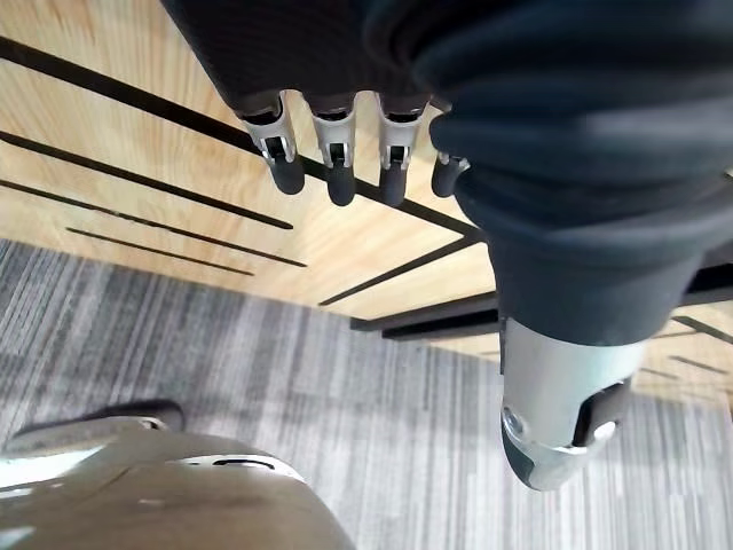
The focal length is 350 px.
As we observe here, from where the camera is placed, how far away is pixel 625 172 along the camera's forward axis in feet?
0.160

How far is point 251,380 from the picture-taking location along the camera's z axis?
0.626 metres

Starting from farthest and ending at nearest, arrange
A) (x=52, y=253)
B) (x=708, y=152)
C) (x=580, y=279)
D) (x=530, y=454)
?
(x=52, y=253) > (x=530, y=454) > (x=580, y=279) > (x=708, y=152)

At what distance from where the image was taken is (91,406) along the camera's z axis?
0.511 m

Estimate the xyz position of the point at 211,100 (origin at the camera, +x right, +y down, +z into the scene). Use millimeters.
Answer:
(-84, -95, 177)

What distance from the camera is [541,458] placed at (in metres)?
0.106

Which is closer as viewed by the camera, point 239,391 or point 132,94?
point 132,94

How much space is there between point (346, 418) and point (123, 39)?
2.190 feet

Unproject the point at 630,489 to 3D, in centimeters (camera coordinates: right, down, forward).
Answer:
(73.9, 59.0, 100.6)

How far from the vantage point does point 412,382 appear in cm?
78.7

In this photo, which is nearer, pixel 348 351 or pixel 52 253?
pixel 52 253

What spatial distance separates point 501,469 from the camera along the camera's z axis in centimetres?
84.5

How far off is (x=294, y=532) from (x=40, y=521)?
0.330ft

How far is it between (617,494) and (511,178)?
128.4 centimetres

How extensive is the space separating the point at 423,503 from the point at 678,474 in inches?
38.47

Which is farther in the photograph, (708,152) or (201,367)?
(201,367)

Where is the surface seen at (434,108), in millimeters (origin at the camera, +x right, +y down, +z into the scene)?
(29, -86, 169)

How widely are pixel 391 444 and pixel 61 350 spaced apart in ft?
1.950

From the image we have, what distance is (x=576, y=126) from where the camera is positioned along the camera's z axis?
48 mm

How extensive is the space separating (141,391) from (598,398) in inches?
24.98

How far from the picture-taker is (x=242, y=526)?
5.59 inches

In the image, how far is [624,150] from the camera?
1.84 inches

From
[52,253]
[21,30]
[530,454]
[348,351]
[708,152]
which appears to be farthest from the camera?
[348,351]
